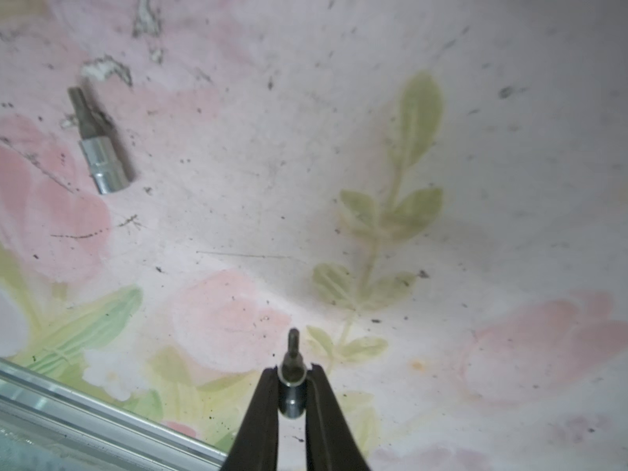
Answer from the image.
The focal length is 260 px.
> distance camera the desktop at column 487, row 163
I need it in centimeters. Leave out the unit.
9.0
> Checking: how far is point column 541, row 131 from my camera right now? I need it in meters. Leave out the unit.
0.085
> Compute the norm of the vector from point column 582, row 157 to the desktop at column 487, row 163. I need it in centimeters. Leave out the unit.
2.6
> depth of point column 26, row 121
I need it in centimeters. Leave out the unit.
8.7
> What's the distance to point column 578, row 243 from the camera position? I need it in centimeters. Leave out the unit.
10.1
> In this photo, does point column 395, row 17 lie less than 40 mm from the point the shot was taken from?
No
